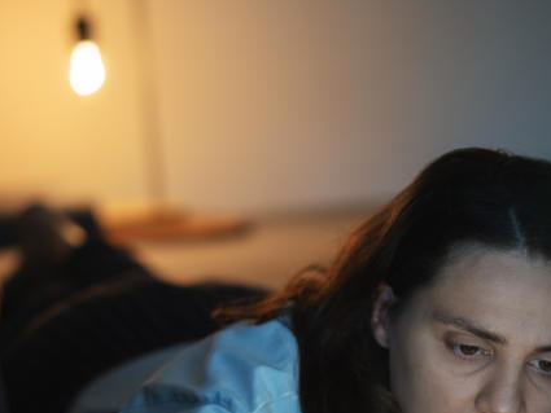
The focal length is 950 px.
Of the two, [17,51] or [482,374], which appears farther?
[17,51]

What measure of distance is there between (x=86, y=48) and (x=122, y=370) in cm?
150

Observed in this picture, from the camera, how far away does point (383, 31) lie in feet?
11.0

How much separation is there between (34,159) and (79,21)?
2.59 ft

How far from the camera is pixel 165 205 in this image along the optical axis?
3092mm

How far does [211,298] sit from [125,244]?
1.34m

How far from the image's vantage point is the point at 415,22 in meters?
3.35

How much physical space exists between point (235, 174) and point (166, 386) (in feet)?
8.19

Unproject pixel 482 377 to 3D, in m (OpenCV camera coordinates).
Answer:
(0.19, 0.16, 0.87)

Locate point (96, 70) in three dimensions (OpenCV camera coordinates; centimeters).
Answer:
(-48, -36, 262)

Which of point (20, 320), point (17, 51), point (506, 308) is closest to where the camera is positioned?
point (506, 308)

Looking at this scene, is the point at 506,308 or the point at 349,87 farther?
the point at 349,87

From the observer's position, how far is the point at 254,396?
86 cm

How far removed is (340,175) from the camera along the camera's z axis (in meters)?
3.43

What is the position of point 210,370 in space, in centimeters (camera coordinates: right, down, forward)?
(-6, 15, 89)

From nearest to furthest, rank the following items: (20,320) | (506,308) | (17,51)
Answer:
(506,308) → (20,320) → (17,51)

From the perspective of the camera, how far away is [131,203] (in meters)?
3.19

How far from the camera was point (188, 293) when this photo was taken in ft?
4.66

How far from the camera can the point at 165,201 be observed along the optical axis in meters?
3.36

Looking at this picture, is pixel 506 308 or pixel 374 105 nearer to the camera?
pixel 506 308

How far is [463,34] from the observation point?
11.1 feet

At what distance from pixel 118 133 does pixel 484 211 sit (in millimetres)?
2520

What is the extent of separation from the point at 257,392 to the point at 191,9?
2555mm
